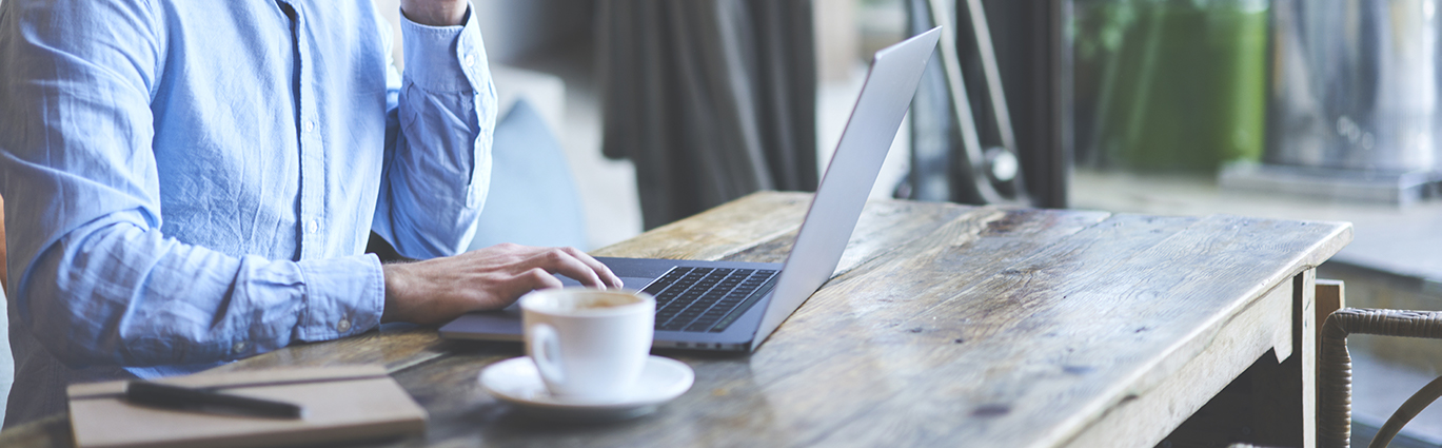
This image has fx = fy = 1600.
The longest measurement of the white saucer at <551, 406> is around 0.123m.
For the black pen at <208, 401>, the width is 0.012m.
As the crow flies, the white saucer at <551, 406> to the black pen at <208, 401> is 0.195m.
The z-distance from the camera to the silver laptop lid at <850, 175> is 1.105m.
